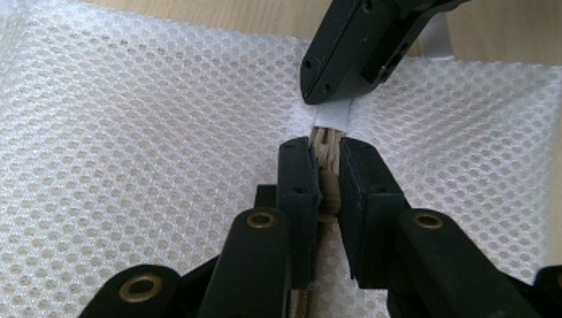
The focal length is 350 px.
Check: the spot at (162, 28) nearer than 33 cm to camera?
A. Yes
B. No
A.
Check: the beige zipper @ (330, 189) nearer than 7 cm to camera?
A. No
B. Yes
A.
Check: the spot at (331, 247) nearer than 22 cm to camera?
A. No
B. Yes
B.
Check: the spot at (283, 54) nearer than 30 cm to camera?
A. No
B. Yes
B.
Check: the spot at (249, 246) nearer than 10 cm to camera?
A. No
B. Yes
B.
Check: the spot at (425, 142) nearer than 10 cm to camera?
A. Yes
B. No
B.
